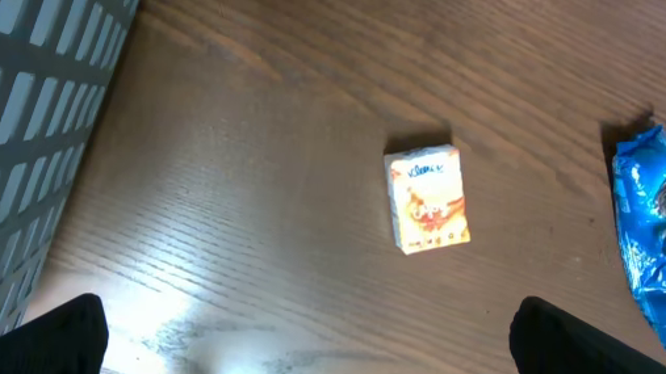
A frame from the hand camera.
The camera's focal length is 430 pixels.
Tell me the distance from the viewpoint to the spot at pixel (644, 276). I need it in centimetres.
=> 38.4cm.
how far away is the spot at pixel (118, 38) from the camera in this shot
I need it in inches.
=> The camera is 9.2in from the spot at pixel (118, 38).
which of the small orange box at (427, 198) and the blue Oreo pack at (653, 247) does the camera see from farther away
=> The blue Oreo pack sits farther back.
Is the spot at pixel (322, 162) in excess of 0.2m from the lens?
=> Yep
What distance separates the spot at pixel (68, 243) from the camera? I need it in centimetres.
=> Depth: 30.2cm.
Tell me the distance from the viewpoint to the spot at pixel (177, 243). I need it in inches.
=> It's about 12.5in away.
